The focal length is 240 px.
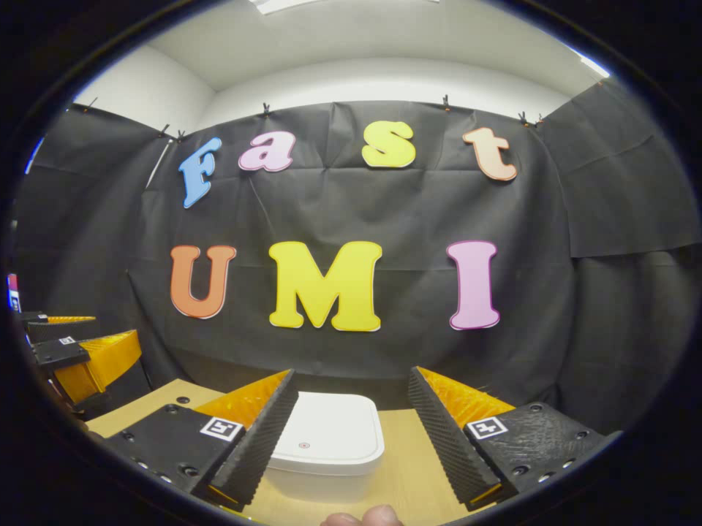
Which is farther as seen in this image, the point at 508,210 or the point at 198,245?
the point at 198,245

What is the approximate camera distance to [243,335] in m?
0.664

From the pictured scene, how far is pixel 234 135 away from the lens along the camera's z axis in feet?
2.534

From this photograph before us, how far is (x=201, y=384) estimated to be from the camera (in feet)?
2.105

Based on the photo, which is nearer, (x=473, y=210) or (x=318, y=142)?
(x=473, y=210)

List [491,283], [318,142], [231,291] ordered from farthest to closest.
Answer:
[318,142] → [231,291] → [491,283]

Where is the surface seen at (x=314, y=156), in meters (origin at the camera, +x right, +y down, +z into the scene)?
(-0.131, -0.437, 0.753)

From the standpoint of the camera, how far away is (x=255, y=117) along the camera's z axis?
2.552 feet

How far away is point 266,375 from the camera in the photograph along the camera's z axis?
2.099 ft

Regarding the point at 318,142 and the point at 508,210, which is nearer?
the point at 508,210

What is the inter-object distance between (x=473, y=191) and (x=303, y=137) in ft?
2.172

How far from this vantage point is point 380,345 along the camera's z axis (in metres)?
0.636

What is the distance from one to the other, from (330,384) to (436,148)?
0.981 m

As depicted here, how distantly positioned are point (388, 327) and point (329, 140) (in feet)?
2.503

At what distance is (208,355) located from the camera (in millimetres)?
651

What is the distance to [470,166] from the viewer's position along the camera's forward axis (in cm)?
67.2

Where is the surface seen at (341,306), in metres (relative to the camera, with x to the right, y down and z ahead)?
(-0.026, 0.142, 0.663)

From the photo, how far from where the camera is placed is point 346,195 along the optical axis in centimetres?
72.1

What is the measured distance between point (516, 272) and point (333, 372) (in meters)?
0.667

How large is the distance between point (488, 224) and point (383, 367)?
1.945 ft

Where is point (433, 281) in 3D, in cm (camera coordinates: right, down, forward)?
(24.1, 6.0, 64.4)

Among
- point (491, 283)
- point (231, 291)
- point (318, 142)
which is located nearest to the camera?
point (491, 283)

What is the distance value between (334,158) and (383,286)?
0.524 metres
